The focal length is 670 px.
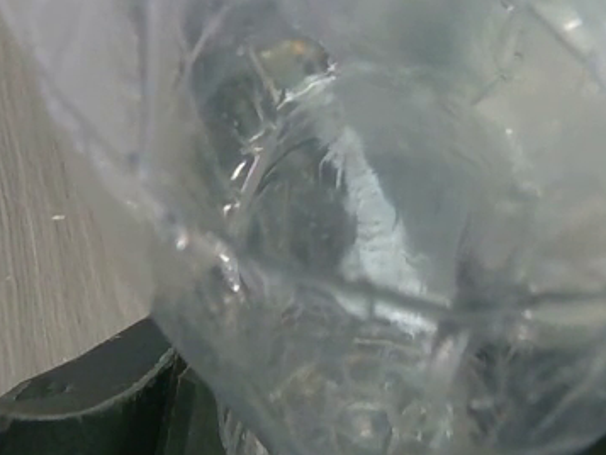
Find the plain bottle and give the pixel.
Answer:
(406, 196)

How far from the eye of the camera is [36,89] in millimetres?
571

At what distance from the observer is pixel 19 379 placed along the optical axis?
1.421 feet

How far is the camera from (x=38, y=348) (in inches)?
17.49

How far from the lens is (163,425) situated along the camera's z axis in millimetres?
77

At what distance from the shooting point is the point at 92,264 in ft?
1.571

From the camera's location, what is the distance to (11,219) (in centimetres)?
49.9

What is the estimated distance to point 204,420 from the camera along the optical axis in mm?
96

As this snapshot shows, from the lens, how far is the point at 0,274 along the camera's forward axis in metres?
0.474
